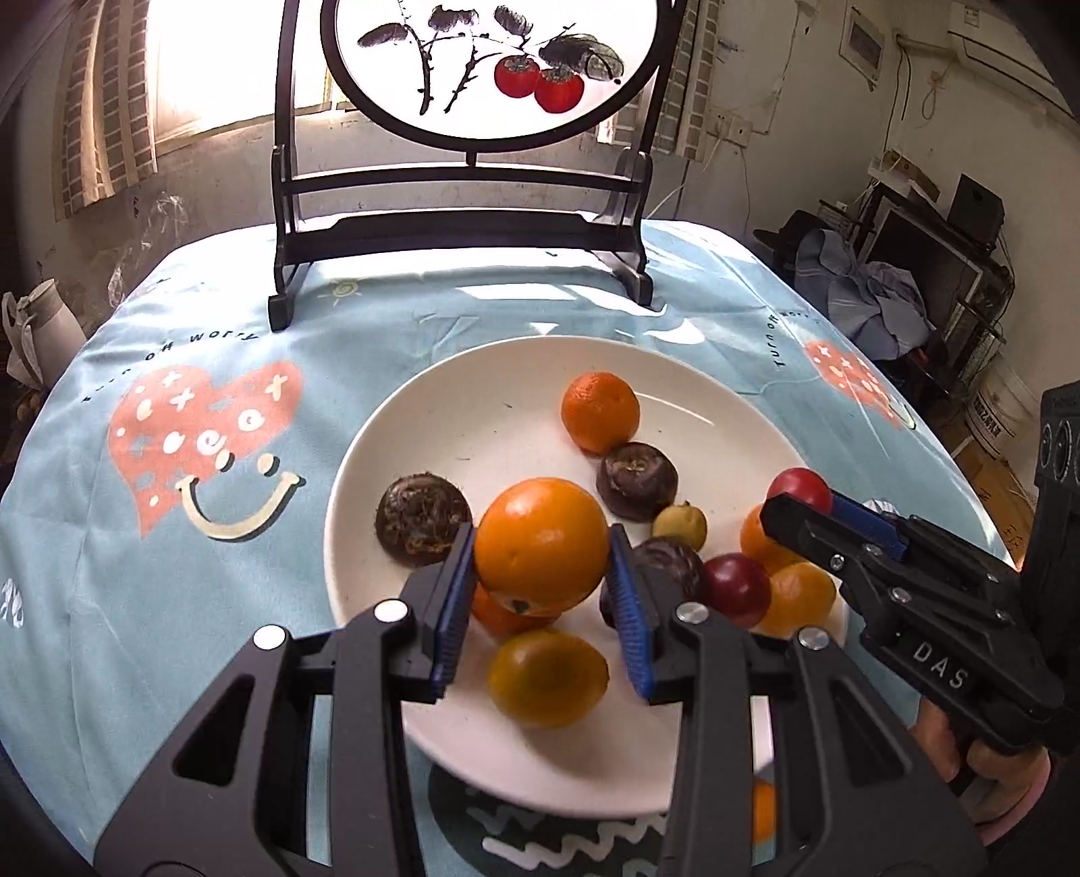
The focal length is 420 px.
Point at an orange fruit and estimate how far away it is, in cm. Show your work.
Pixel: (601, 409)
Endpoints: (580, 375), (619, 445)
Span in the image = √((619 − 580)² + (445 − 375)²) = 80 px
Actual span ≈ 4.3 cm
Depth = focal length × actual span / span in the image = 420 × 4.3 / 80 = 22.6 cm
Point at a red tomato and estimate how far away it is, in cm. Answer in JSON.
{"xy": [804, 485], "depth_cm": 13.8}
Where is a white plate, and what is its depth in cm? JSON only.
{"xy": [478, 421], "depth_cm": 23.2}
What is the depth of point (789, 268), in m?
0.945
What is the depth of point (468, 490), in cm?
20.3
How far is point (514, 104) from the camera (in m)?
0.280
